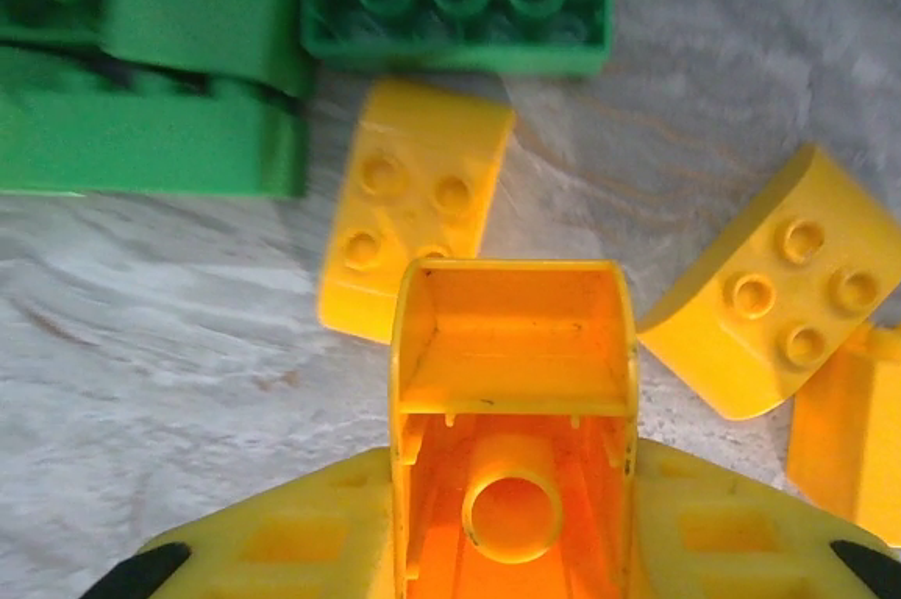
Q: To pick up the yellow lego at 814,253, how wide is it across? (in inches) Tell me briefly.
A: The real width of the yellow lego at 814,253 is roughly 1.4 in.
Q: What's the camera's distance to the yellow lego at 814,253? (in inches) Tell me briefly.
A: Relative to the camera, the yellow lego at 814,253 sits at a depth of 5.1 in.
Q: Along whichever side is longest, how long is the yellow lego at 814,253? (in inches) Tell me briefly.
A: The object referred to as the yellow lego at 814,253 is roughly 2.3 in long.
